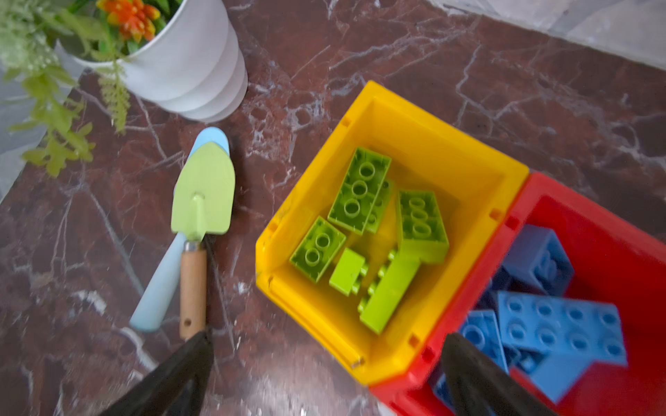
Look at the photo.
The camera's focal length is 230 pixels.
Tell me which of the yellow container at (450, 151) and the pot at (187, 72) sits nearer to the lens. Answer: the yellow container
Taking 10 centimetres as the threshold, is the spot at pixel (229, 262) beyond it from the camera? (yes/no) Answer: yes
